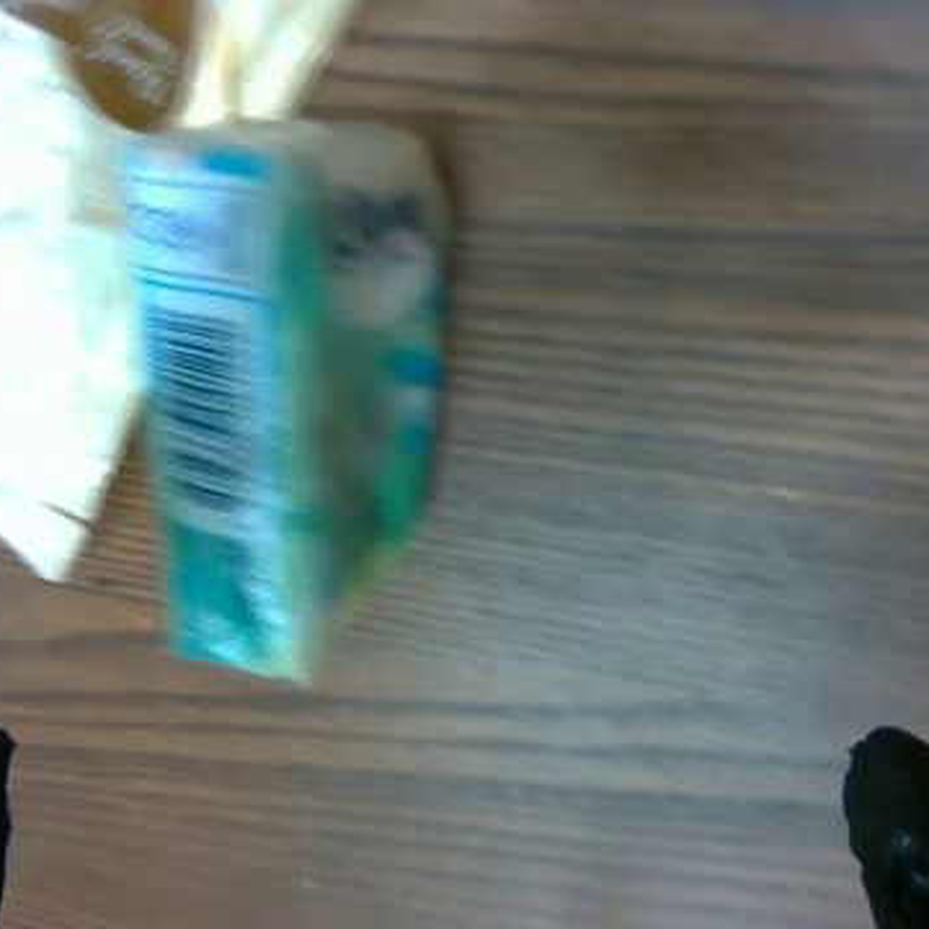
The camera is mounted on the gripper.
To point right at the green packet at pixel (287, 210), the image-frame shift for the gripper is up.
